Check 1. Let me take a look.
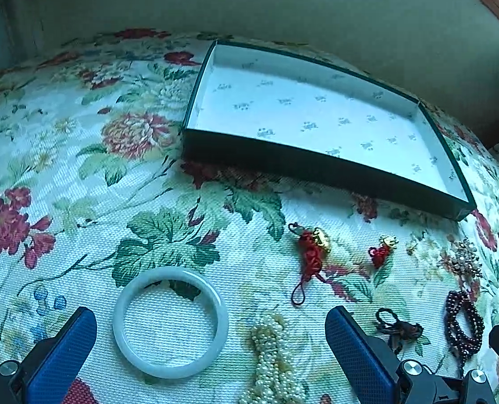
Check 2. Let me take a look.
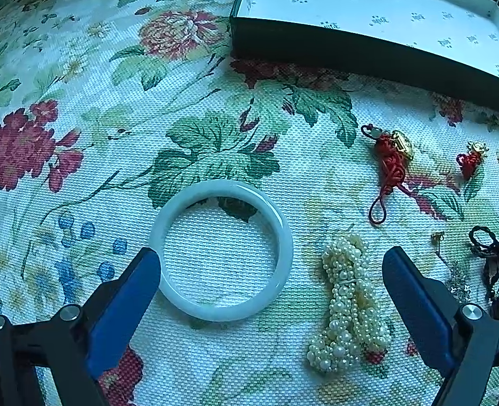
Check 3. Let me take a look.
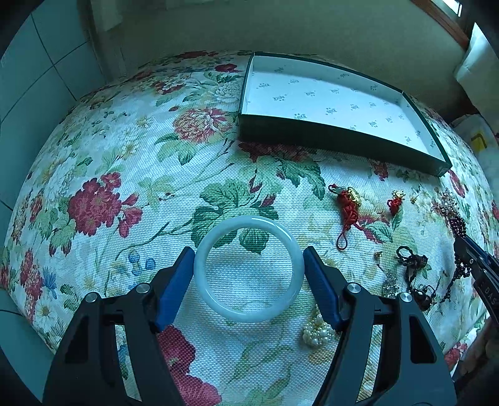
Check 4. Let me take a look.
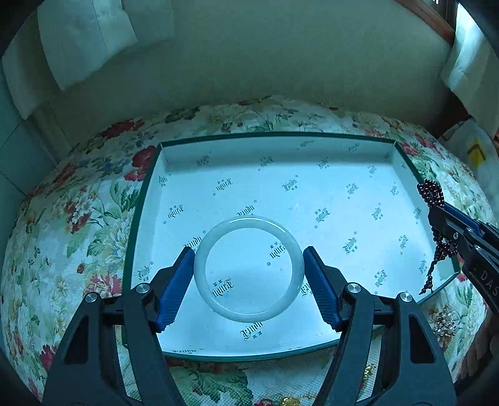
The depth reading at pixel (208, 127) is 29.7cm.
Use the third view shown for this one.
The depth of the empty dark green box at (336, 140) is 17.9cm.
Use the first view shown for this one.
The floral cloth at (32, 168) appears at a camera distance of 19.1cm.
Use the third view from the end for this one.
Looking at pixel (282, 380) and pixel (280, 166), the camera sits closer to pixel (282, 380).
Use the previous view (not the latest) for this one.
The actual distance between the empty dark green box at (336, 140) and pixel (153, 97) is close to 27.1cm.
